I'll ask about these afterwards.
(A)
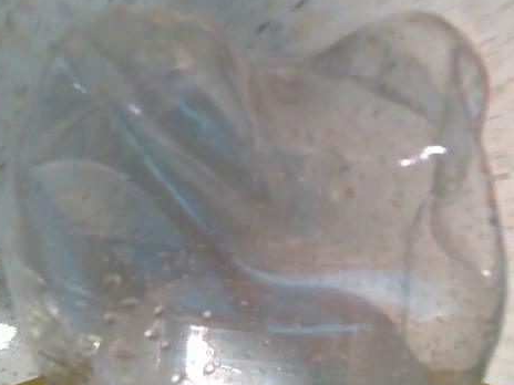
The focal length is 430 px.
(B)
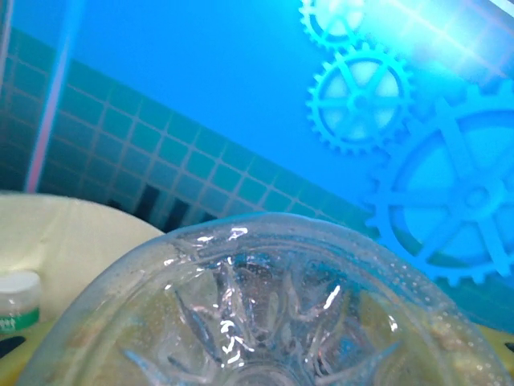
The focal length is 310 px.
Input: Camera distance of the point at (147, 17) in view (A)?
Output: It's about 103 mm away.
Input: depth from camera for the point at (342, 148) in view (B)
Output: Roughly 389 mm from the viewpoint.
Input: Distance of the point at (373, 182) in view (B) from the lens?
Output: Looks like 405 mm.
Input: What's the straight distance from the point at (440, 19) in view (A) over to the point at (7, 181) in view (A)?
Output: I'd say 121 mm.
